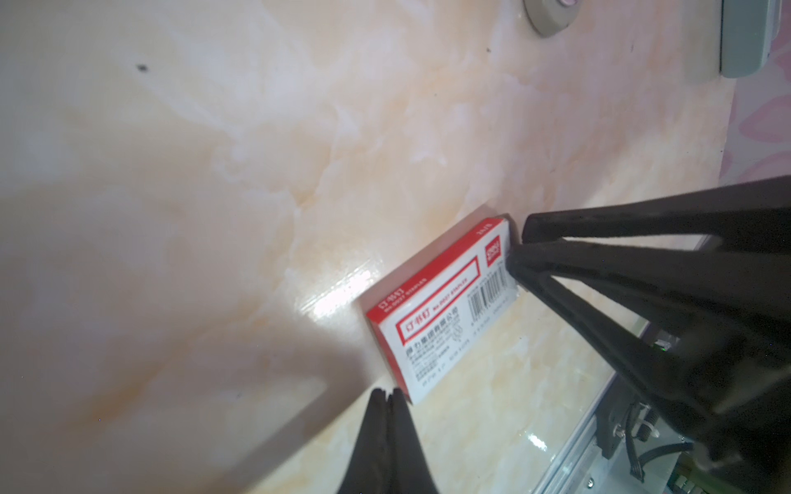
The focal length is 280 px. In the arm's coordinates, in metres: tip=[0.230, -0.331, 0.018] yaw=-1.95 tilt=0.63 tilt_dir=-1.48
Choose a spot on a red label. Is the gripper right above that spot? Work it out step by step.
Red label: at (492, 249)
Where the gripper would land: (366, 387)
Offset right in the picture ≈ 0.057 m
Offset up in the picture ≈ 0.044 m
Picture right, in the arm's axes = (cos(yaw), sin(yaw)) = (cos(-1.95), sin(-1.95)) = (-0.370, -0.929)
Picture up, in the arm's axes = (-sin(yaw), cos(yaw)) = (0.929, -0.370)
Move = offset right · picture right + offset up · picture up = 0.057 · (-0.370, -0.929) + 0.044 · (0.929, -0.370) = (0.020, -0.069) m
Target = tip + move = (0.230, -0.331) + (0.020, -0.069) = (0.250, -0.400) m
Length of the move = √(0.020² + (-0.069)²) = 0.072 m
Lined up (within 0.02 m)? 0.072 ≥ 0.02, so no
